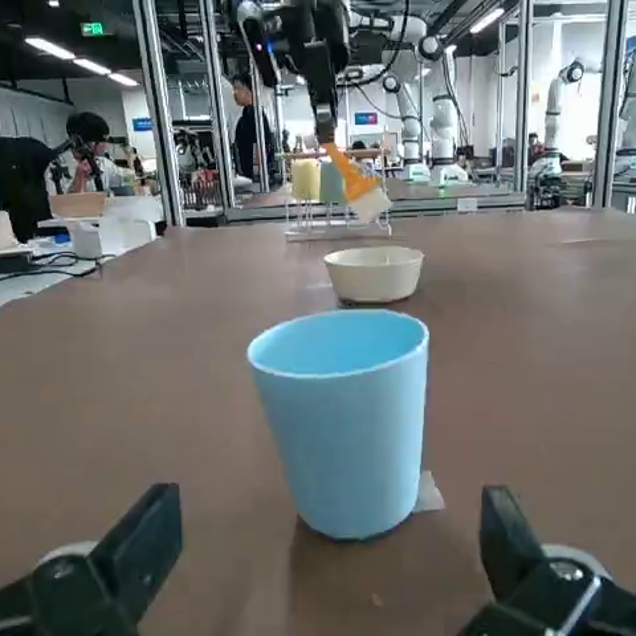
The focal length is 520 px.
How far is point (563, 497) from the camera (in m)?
0.247
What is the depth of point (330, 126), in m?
0.752
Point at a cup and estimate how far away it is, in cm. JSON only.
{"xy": [338, 416], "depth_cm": 19.7}
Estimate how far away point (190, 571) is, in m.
0.213
